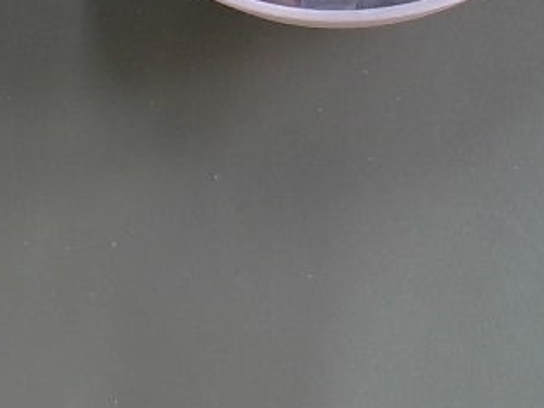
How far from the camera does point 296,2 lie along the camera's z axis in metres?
0.291

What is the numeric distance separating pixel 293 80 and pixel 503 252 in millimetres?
109

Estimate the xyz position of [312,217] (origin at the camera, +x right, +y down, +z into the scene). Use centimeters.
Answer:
(1.7, 0.6, 33.6)

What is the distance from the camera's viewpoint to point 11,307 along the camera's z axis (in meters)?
0.345

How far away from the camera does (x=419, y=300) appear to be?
331 mm

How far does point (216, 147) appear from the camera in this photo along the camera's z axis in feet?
1.116

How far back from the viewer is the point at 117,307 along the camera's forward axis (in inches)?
13.43

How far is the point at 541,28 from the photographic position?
0.331 meters

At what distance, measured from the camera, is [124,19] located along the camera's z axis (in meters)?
0.346

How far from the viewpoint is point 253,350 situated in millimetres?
336

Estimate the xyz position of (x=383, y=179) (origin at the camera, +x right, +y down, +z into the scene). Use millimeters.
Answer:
(45, -10, 334)

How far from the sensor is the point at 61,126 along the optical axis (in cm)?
34.6

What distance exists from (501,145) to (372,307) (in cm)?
8.2

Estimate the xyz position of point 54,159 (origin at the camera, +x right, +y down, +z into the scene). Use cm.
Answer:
(-9.7, -2.0, 34.6)

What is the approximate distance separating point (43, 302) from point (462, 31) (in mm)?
210

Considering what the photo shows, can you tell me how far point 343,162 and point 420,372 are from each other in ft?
0.298

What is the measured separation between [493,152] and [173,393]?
0.542 feet
